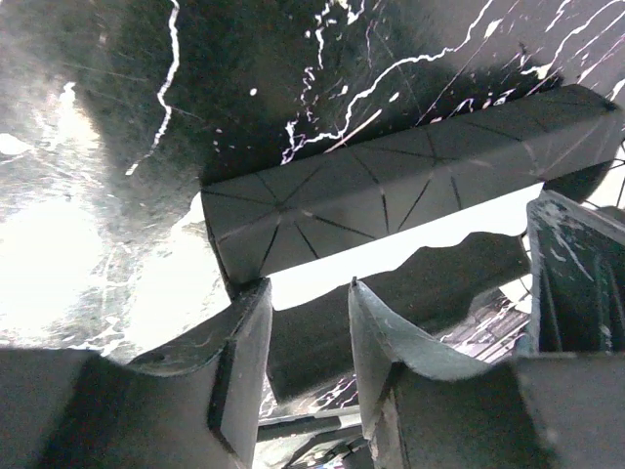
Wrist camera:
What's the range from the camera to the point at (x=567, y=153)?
about 14.1 cm
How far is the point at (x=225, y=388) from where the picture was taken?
about 7.3 cm
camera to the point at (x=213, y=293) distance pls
about 16.9 cm
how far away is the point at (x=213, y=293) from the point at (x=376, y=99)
about 10.6 cm
